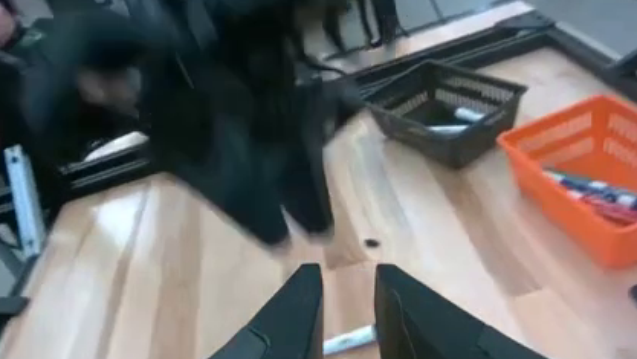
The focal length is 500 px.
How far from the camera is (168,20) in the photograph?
22.2cm

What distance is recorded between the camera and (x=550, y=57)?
0.659 meters

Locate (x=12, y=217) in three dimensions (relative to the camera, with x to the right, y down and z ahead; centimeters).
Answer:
(-44.5, 5.5, 69.7)

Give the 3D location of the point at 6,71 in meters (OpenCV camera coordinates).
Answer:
(-0.387, -0.135, 0.599)

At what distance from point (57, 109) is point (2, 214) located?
2.047 ft

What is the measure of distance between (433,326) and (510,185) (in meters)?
0.445

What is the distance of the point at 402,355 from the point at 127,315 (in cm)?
46.4

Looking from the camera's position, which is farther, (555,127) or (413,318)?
(555,127)

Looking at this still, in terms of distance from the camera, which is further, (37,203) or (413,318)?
(37,203)

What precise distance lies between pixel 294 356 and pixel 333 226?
0.443 meters

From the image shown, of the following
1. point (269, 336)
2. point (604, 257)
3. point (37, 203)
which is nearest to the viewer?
point (269, 336)

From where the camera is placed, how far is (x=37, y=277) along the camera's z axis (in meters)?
0.581

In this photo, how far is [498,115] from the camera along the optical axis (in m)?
0.517

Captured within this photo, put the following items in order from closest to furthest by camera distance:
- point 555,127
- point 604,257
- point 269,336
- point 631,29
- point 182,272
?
point 269,336, point 604,257, point 555,127, point 182,272, point 631,29

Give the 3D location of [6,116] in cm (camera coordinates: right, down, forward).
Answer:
(-40.3, -8.1, 62.3)

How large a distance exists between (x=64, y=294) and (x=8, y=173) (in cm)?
21.9

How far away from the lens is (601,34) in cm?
240.2

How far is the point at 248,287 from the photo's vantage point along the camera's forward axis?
0.472 meters

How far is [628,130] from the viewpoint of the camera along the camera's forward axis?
1.478 feet

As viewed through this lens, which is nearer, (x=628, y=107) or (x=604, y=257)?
(x=604, y=257)

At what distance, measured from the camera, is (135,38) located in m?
0.201

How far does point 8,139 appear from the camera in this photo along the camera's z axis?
2.087 feet

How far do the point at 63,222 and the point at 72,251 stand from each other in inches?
3.32
